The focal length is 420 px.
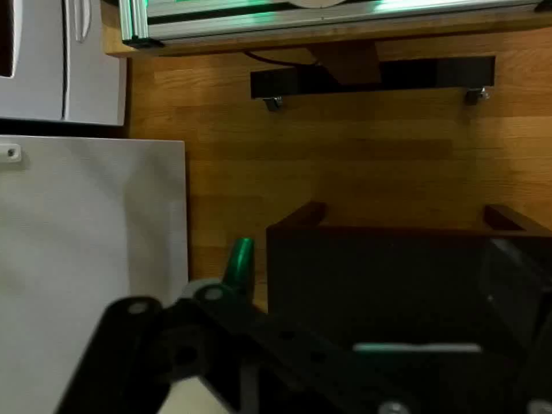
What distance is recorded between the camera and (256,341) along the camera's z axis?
0.089 metres

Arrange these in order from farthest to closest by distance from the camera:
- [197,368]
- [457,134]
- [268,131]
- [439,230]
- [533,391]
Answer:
[268,131] > [457,134] > [439,230] > [197,368] > [533,391]

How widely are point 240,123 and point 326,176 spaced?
329 mm

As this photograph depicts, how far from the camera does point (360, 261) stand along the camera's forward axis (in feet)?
2.652

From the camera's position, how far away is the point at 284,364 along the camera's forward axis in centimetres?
8.2

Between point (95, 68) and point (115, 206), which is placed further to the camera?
point (95, 68)

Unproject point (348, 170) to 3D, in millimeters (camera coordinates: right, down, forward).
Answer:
(224, -112, 1294)

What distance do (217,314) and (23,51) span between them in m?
1.174

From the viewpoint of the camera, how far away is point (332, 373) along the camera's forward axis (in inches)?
3.10

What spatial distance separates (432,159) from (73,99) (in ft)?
3.410

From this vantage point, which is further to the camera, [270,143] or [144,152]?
[270,143]

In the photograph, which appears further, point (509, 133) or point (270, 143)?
point (270, 143)

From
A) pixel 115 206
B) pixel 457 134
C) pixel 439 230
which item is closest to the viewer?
pixel 439 230

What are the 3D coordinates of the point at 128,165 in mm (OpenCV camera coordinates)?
(-380, -107, 1099)

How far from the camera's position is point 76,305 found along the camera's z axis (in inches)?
36.63

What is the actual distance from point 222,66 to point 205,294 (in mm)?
1350

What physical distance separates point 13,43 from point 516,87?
1.285m

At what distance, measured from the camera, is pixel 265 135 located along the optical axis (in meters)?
1.355

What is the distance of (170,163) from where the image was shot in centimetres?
131.0

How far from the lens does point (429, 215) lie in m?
1.241

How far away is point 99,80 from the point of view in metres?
1.291

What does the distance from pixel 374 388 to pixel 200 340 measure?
0.181 ft

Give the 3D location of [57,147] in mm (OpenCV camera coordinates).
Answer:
(-441, -120, 864)
